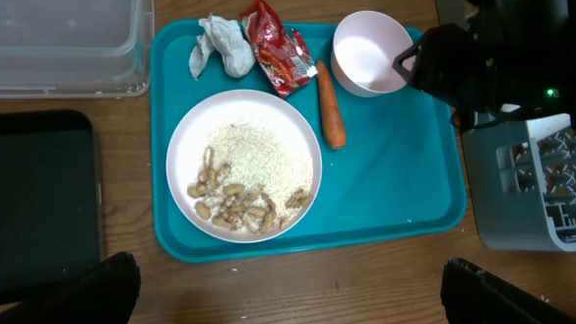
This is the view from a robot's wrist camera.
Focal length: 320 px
Depth order question: does the black tray near (x=34, y=207) come after the red wrapper near (x=276, y=43) going away from the camera? Return a boolean.

False

Work out how far the white plate near (x=177, y=156) is from the camera's viewpoint. Answer in cm. Round it. Answer in a sentence.

Its depth is about 38 cm.

The crumpled tissue near (x=222, y=43) from the white plate near (x=177, y=156), distance in cm? Round it. Answer in a sentence.

It's about 14 cm.

closest to cam between the point at (x=380, y=172) and the crumpled tissue near (x=222, y=43)? Tell me briefly.

Looks like the crumpled tissue near (x=222, y=43).

